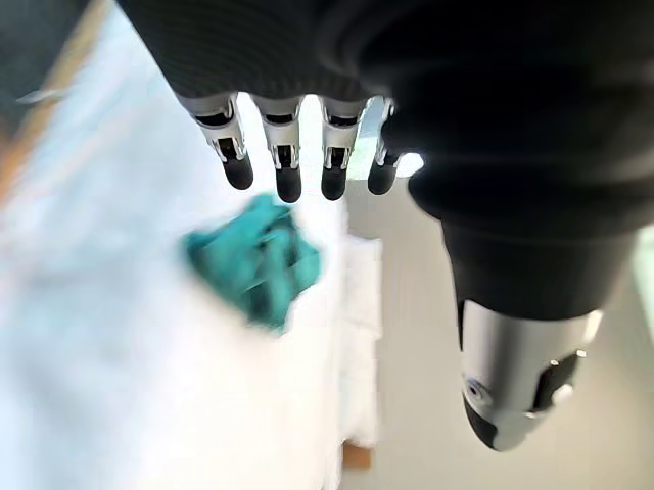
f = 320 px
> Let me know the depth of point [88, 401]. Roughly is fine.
It's about 17 cm away.
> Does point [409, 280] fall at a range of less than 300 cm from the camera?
yep
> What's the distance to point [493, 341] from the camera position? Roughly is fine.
It's 8 cm away.
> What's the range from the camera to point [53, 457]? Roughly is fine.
The camera is 16 cm from point [53, 457].
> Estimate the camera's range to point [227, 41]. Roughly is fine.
6 cm from the camera.
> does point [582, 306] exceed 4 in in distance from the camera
nope
